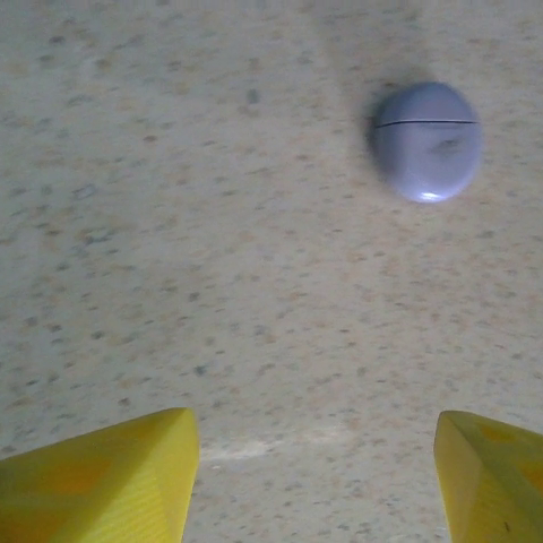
Is the closed lavender charging case at [428, 141] less than 3.7 cm wide from edge to edge? Return a boolean. -> false
To get the closed lavender charging case at [428, 141] to the horizontal middle of the wrist-camera image, which way does it need to be moved sideways? -> left
